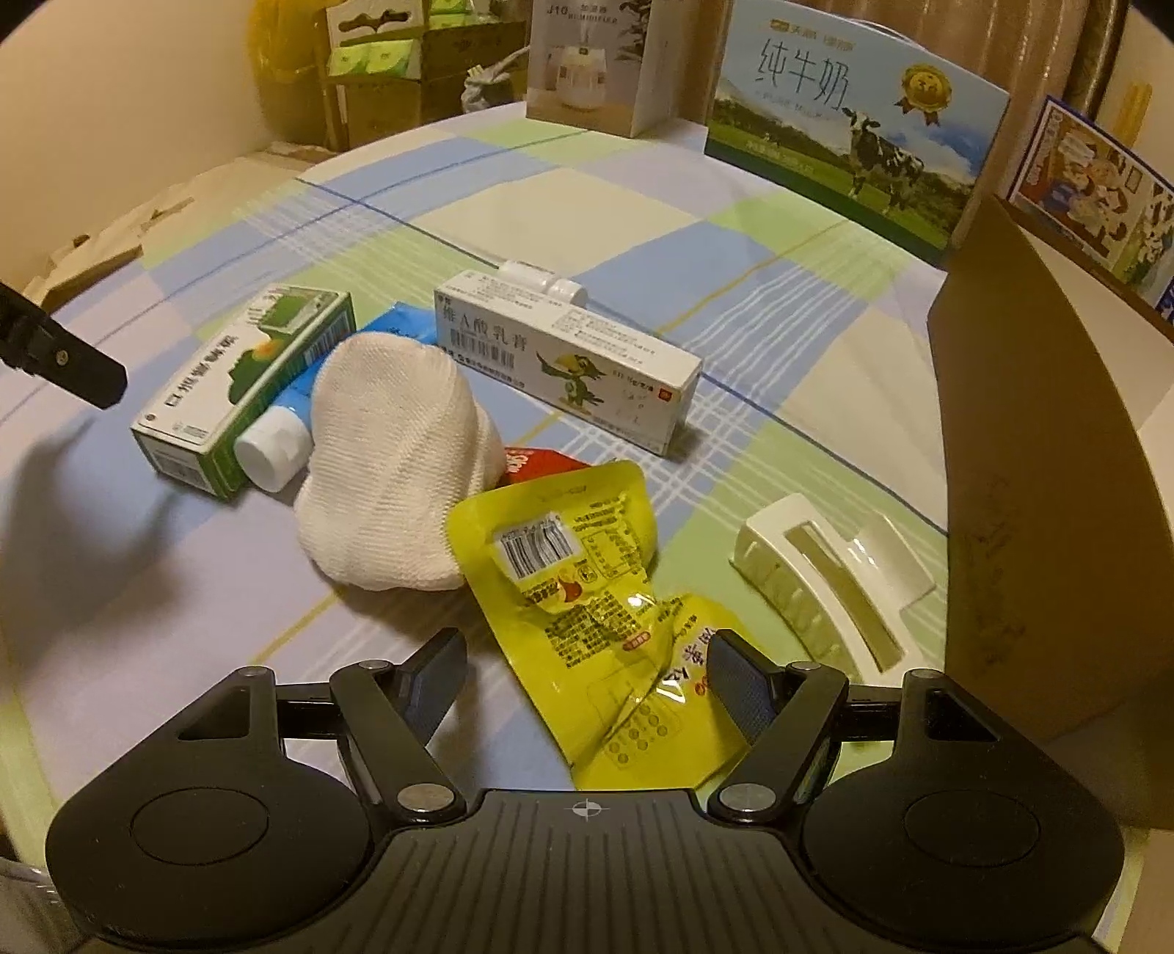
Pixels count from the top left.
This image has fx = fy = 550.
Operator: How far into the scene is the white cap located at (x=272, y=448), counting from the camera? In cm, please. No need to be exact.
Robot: ~18 centimetres.
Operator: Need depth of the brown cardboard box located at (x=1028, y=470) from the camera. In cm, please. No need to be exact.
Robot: ~16 centimetres.
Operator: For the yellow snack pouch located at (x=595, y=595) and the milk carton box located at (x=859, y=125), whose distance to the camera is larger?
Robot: The milk carton box.
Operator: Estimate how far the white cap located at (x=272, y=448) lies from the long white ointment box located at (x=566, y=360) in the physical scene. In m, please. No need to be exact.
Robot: ~0.12 metres.
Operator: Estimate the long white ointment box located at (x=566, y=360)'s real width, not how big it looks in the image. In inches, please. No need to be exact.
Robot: ~2 inches.
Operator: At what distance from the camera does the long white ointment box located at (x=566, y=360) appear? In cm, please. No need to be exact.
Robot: ~22 centimetres.
